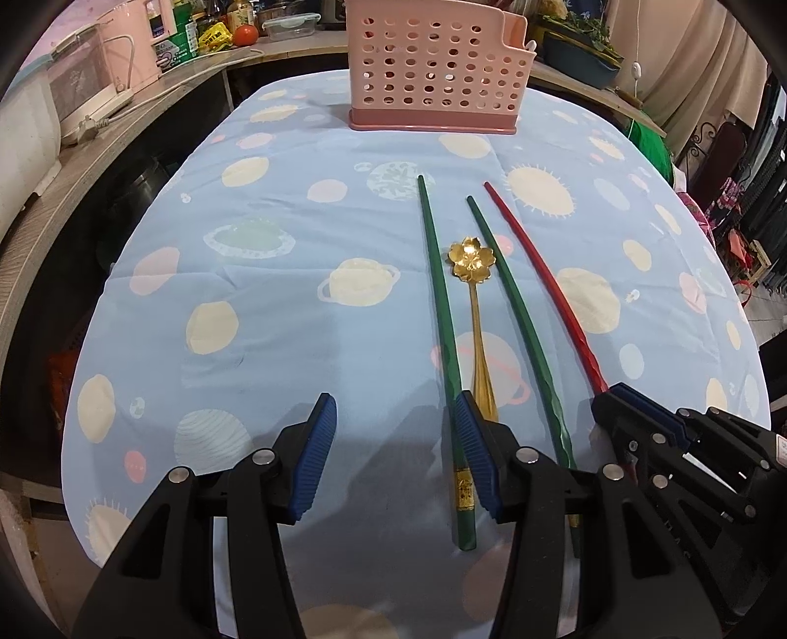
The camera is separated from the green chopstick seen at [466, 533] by 105 mm.
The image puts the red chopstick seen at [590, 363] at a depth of 146 mm.
